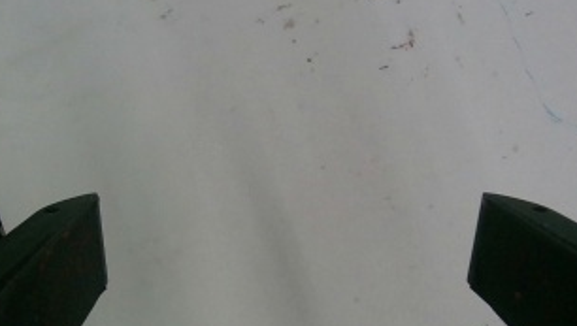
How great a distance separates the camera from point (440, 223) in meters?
0.23

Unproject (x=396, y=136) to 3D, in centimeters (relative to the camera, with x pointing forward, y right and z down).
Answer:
(23.2, 5.9, -1.4)

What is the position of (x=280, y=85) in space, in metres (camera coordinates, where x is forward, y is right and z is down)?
(0.228, -0.005, -0.042)

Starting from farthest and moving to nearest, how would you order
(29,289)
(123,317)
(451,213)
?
(451,213) → (123,317) → (29,289)

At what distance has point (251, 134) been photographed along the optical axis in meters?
0.22

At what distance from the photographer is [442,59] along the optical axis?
23.9 cm

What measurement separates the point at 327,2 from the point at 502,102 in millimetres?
112

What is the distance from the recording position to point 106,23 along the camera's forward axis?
0.722ft

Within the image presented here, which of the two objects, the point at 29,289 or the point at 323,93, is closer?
the point at 29,289

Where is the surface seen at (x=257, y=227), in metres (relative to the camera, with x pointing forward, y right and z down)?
(0.220, -0.017, 0.035)

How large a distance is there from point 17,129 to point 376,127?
7.71 inches

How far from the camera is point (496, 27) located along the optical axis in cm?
24.4

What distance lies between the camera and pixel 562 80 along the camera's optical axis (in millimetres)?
246

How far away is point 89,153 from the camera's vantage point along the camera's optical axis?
0.700ft

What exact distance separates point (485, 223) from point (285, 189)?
0.14m

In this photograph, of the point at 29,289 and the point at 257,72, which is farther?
the point at 257,72

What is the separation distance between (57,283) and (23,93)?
185mm

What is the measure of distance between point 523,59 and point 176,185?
205 mm

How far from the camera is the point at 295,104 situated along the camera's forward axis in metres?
0.23

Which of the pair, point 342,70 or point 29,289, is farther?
point 342,70

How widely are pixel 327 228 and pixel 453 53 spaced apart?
0.12m

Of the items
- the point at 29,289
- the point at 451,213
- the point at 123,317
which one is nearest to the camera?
the point at 29,289

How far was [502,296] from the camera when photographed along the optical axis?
0.297 ft
